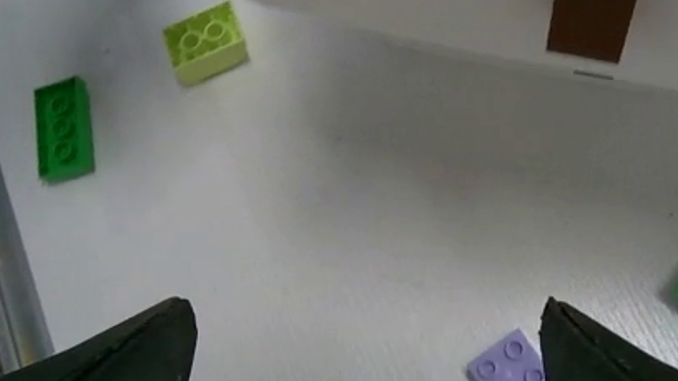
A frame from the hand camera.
**Someone wants to drag the yellow-green lego located at (206, 45) to the purple brick located at (506, 373). Do they drag it right or left in the picture?**
right

**If the robot picked up the purple brick located at (506, 373) and carried it over to the yellow-green lego located at (206, 45), would it move up or down in the image?**
up

